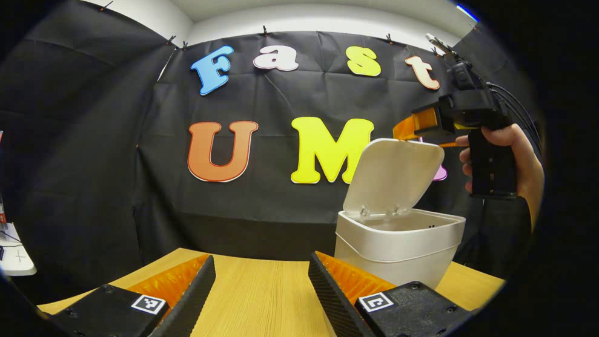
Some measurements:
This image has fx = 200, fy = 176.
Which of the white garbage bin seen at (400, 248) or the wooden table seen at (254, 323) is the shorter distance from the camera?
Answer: the white garbage bin
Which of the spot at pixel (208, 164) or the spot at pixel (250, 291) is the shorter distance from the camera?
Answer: the spot at pixel (250, 291)
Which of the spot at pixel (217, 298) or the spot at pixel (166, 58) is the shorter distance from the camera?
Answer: the spot at pixel (217, 298)
